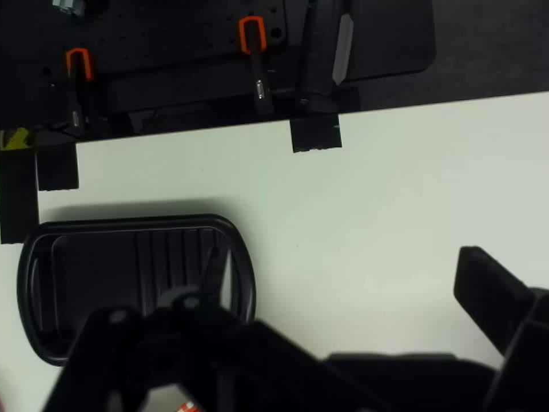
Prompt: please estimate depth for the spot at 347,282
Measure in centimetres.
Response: roughly 44.7 cm

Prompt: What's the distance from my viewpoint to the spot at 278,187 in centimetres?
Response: roughly 45.3 cm

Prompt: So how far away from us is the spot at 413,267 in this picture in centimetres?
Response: roughly 44.1 cm

